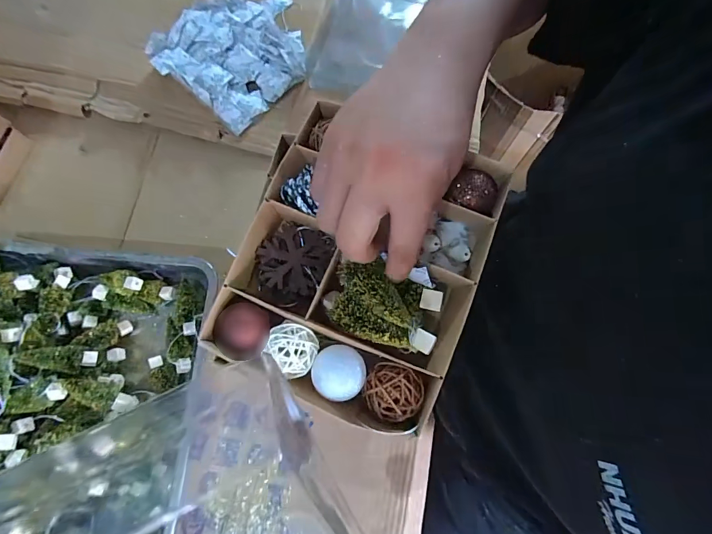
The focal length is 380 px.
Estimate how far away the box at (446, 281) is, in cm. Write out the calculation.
Endpoints: (468, 152), (362, 428)
True size ≈ 22.1 cm
Size in the image = √((468 − 362)² + (428 − 152)²) = 296 px
Distance from the camera = focal length × true size ÷ size in the image = 380 × 22.1 ÷ 296 = 28.4 cm
